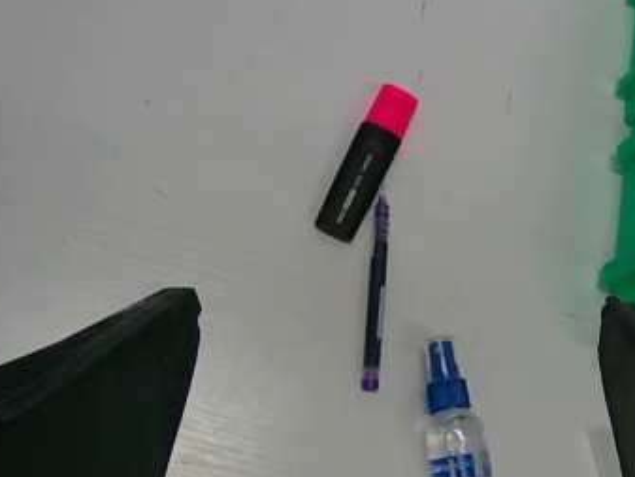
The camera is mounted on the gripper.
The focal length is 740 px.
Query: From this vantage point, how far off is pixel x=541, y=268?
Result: I'd say 45.0 cm.
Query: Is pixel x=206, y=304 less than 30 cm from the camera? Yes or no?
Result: No
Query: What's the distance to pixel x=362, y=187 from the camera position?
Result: The depth is 43.2 cm.
